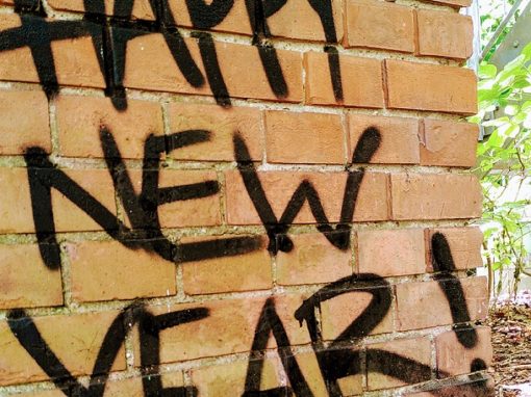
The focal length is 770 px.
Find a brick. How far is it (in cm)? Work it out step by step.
Position in the image: (231, 67)
Endpoints: (127, 62), (300, 77)
Size in pixels = sqrt((300 - 127)**2 + (77 - 62)**2) = 174 px
True size ~ 19.5 cm
Distance = focal length * true size / size in pixels = 770 * 19.5 / 174 = 86.3 cm
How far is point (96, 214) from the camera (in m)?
0.83
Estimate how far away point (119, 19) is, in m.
0.85
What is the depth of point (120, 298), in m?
0.84
